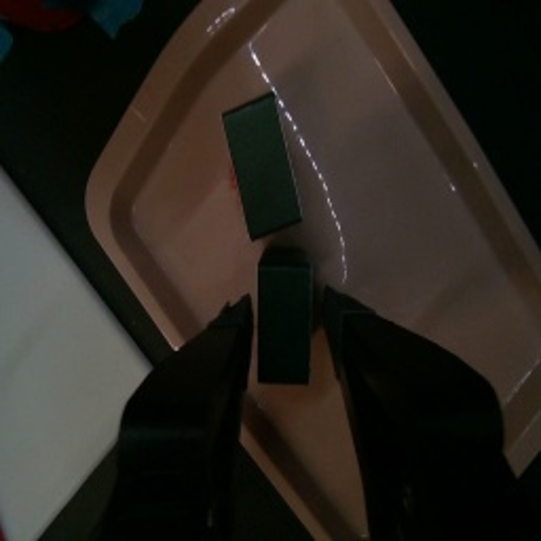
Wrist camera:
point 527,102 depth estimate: 5.7 in
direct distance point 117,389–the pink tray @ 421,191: 6.4 in
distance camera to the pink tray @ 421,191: 5.9 in
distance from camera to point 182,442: 2.8 in
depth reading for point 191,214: 6.0 in
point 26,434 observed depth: 6.5 in
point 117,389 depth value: 6.4 in
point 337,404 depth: 6.4 in
